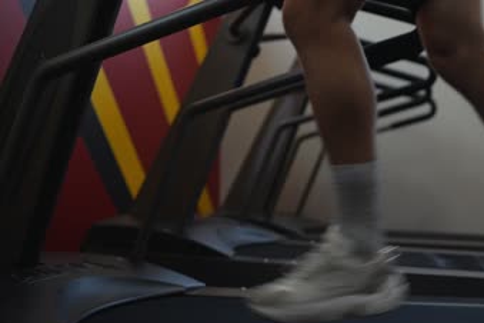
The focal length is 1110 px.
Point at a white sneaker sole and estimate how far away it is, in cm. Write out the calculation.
Position in the image: (340, 305)
Edge pixels: (253, 310), (407, 293)
Size in pixels = √((407 − 253)² + (310 − 293)²) = 155 px
Actual size ≈ 29.0 cm
Distance from the camera = focal length × actual size / size in pixels = 1110 × 29.0 / 155 = 207.7 cm
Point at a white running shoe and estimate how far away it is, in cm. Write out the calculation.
Position in the image: (331, 285)
Edge pixels: (249, 302), (400, 273)
Size in pixels = √((400 − 249)² + (302 − 273)²) = 154 px
Actual size ≈ 29.0 cm
Distance from the camera = focal length × actual size / size in pixels = 1110 × 29.0 / 154 = 209.0 cm
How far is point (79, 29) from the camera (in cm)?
252.0
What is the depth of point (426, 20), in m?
2.209
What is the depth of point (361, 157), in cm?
211.0
